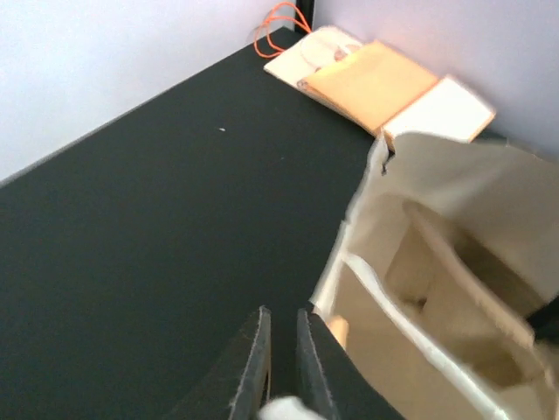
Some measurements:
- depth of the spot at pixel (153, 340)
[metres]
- 0.357 metres.
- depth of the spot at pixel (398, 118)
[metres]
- 0.533 metres.
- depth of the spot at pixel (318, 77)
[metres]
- 0.590 metres.
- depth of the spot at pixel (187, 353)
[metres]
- 0.351 metres.
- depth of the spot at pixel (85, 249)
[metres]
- 0.413 metres.
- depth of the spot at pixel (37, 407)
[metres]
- 0.319 metres.
